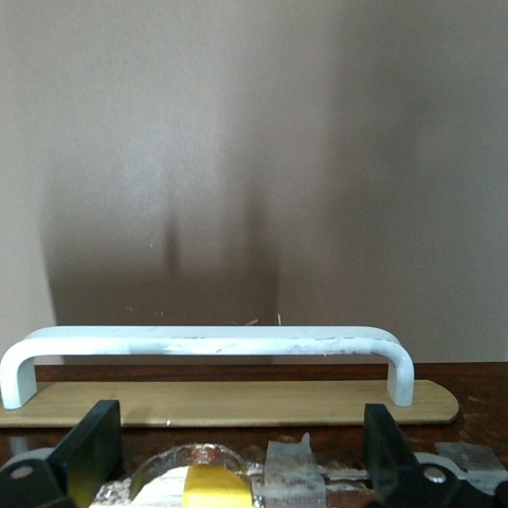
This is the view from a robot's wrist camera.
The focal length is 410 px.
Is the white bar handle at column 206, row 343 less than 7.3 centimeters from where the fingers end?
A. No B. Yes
B.
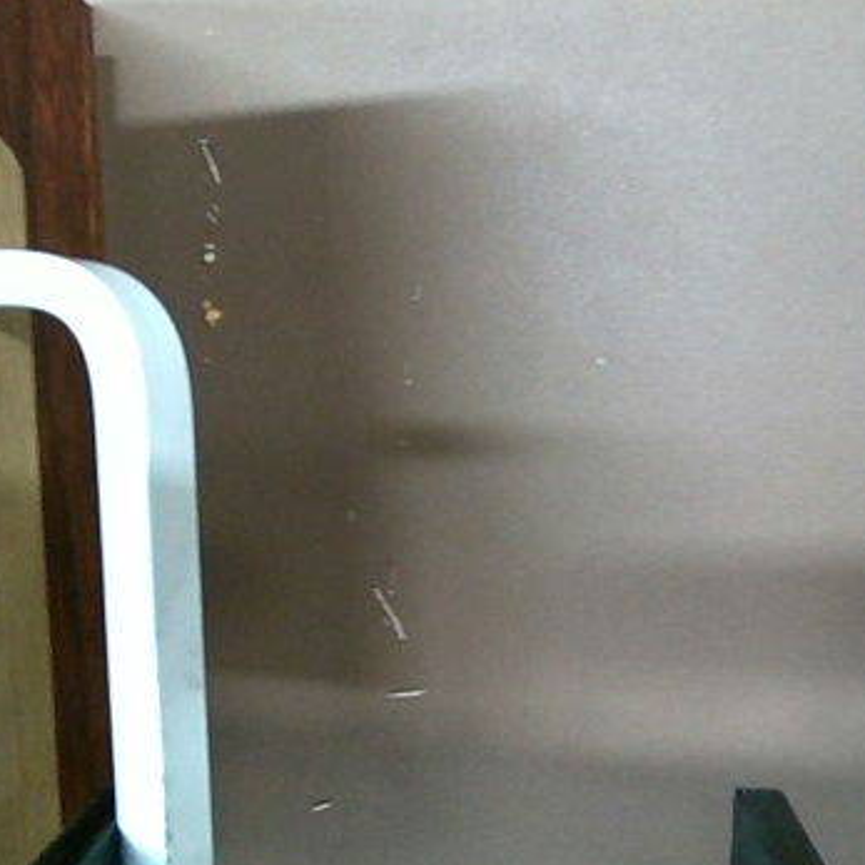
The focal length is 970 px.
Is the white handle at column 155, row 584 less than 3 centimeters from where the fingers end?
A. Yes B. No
B.
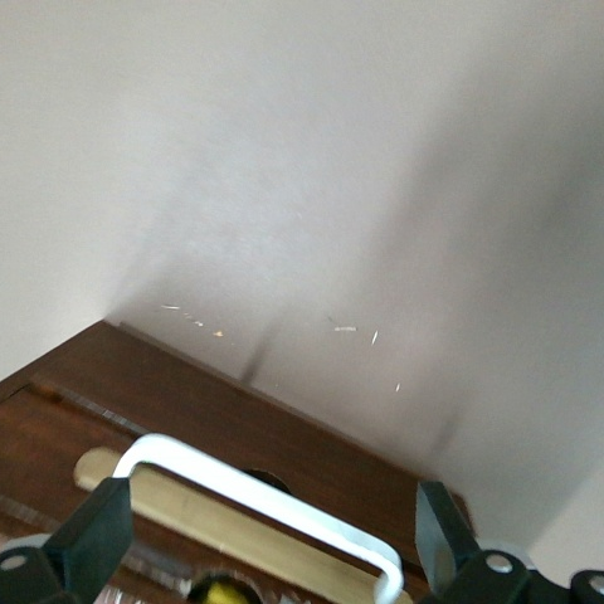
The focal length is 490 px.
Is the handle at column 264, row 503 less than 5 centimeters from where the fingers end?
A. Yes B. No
B.
